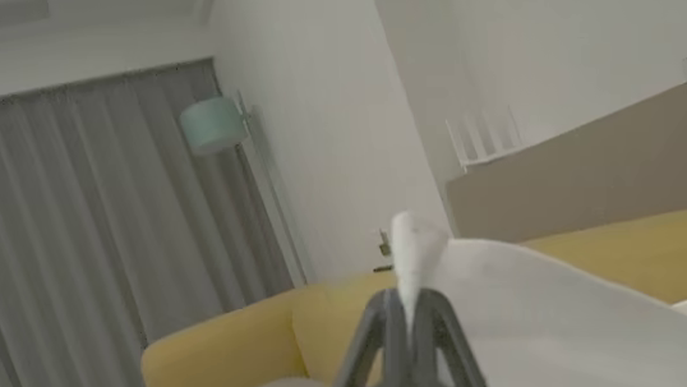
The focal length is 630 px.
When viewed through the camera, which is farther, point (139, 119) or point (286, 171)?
point (139, 119)

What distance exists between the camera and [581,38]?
157.9 cm

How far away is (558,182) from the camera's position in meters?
1.406

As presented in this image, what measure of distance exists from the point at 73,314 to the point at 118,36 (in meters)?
1.492

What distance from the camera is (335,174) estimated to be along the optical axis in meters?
2.595

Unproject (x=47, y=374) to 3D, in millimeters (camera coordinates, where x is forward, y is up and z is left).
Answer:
(3138, -903, 1464)

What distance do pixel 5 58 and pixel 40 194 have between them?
69.7 cm

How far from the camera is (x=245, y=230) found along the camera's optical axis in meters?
3.641

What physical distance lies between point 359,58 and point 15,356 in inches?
90.29

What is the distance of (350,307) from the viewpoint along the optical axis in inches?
76.92

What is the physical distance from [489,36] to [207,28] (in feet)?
7.202

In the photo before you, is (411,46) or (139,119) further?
(139,119)

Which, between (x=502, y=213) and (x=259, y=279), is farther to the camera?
(x=259, y=279)

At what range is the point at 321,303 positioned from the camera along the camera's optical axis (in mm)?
2298

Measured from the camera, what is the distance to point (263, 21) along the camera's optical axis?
2.830 metres

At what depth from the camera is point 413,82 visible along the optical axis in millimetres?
1914

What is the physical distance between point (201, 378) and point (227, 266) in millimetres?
1059

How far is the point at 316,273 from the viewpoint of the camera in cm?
318.2

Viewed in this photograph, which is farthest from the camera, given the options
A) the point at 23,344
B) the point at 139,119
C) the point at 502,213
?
the point at 139,119

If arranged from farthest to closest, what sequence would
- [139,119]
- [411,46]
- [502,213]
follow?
[139,119] → [411,46] → [502,213]

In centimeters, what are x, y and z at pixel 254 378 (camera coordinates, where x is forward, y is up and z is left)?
(258.5, -77.5, 37.1)

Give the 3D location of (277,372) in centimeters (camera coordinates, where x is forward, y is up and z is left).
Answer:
(260.1, -75.4, 27.8)

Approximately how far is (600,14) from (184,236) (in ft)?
8.488
